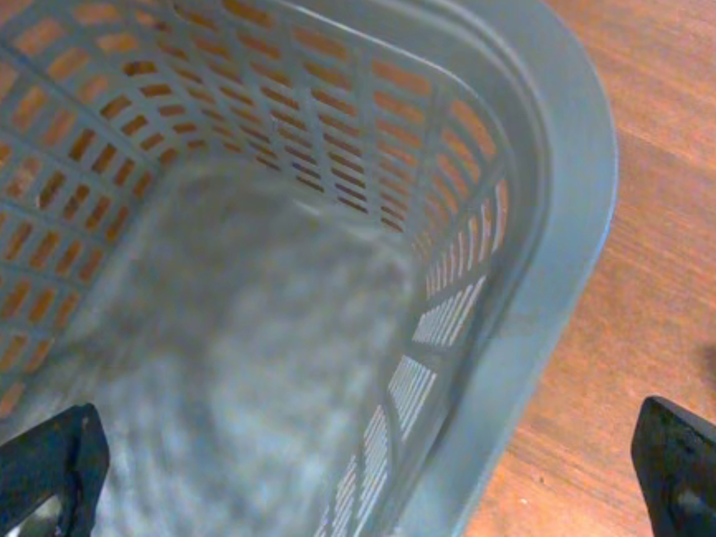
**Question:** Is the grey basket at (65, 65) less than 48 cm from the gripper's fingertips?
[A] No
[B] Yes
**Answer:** [B] Yes

